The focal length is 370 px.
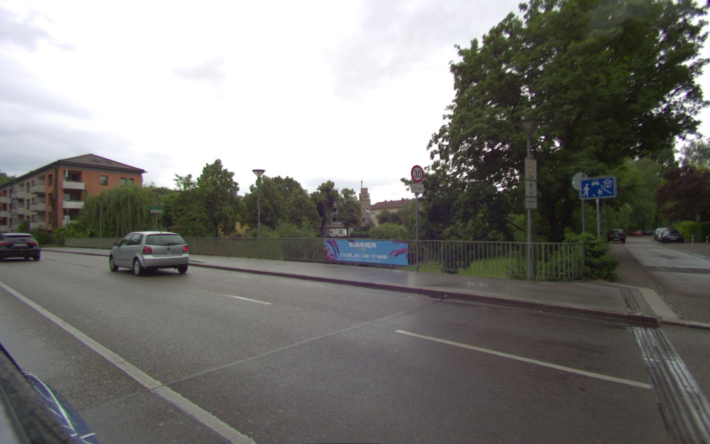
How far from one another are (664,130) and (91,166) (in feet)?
217

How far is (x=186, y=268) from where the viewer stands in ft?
38.1

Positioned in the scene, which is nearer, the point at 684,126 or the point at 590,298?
the point at 590,298

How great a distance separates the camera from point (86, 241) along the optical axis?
120 feet

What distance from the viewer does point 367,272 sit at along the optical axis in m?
11.9

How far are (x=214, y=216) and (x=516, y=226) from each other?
47225 mm

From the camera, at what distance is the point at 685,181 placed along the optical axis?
4170 cm

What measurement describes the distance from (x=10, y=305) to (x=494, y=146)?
18275 mm

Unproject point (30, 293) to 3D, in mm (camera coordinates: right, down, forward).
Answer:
(-7513, 1662, 8686)

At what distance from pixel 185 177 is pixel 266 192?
1713 centimetres

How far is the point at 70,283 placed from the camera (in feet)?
33.7

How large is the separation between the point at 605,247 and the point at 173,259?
12.5 m

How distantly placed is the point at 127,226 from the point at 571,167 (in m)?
48.3

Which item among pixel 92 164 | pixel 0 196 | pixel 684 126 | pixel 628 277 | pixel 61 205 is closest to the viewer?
pixel 628 277

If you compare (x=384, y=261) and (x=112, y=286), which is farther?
(x=384, y=261)

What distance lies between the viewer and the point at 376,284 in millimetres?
13213

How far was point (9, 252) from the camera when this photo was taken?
58.3 ft

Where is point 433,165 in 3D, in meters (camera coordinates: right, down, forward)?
(5.48, -3.50, 24.00)

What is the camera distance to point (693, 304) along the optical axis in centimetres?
696

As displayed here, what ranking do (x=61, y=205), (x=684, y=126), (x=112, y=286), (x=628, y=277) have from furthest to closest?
(x=61, y=205)
(x=684, y=126)
(x=628, y=277)
(x=112, y=286)

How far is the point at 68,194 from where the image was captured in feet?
179

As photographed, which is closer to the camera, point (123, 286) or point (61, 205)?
point (123, 286)

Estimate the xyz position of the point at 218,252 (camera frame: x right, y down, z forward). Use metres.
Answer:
(-7.29, 1.71, 20.54)
